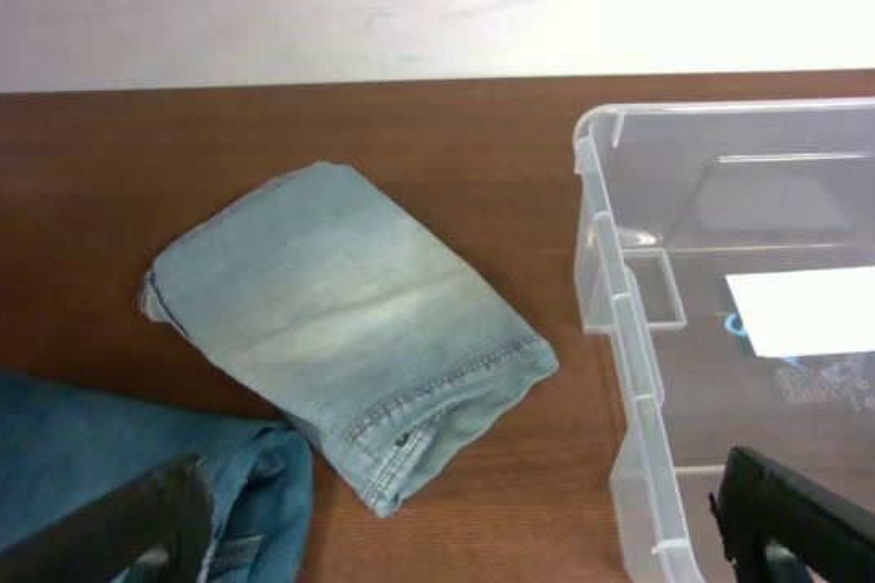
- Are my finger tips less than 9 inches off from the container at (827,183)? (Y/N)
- N
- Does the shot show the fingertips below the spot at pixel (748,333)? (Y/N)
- Y.
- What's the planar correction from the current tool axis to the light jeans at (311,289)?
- The gripper should go 4 inches left and 3 inches down.
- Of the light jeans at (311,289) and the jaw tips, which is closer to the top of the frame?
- The light jeans at (311,289) is closer to the top edge than the jaw tips.
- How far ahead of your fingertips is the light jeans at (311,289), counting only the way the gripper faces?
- Close to 10 inches.
